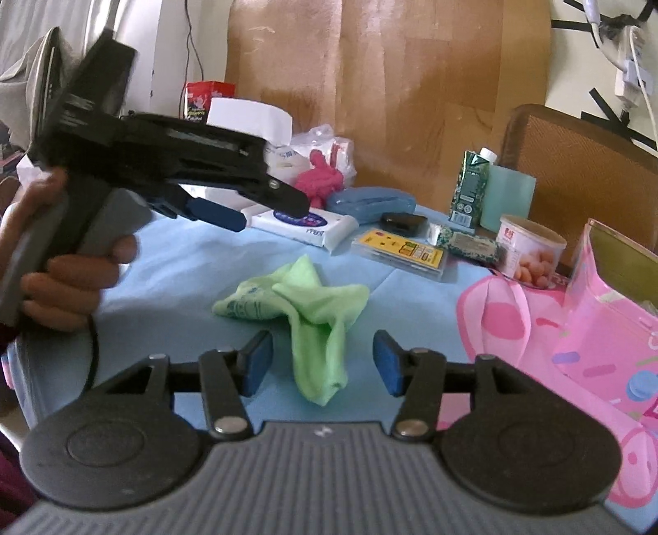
Prompt: Estimate depth: the snack cup located at (531, 246).
Response: 231mm

Prompt: Assess if the blue pouch located at (369, 200) is at a larger distance from the camera than the green carton located at (470, 189). True or false?
Response: false

Prompt: Say the depth of the black case located at (402, 222).
Response: 310mm

Prompt: Between the crumpled light-green cloth located at (312, 316) and the yellow card case located at (400, 252), which is at greater depth?
Response: the yellow card case

Prompt: Pixel (162, 391) is how far from the camera?
Response: 65mm

